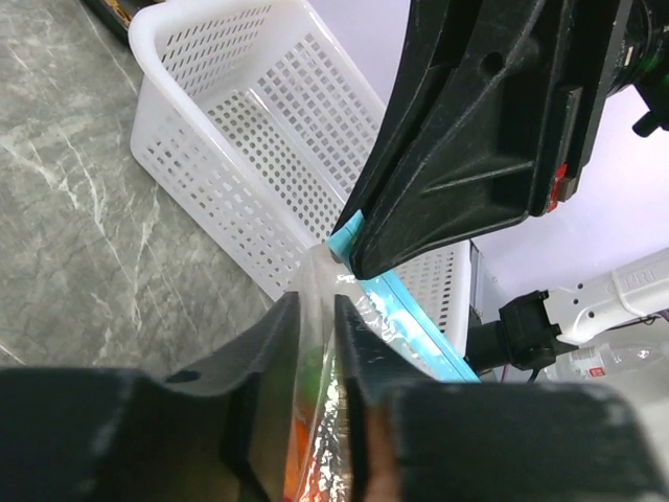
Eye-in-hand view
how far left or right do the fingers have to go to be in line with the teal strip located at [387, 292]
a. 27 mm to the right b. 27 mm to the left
a. 27 mm to the right
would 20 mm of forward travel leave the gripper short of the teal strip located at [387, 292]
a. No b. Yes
a. No
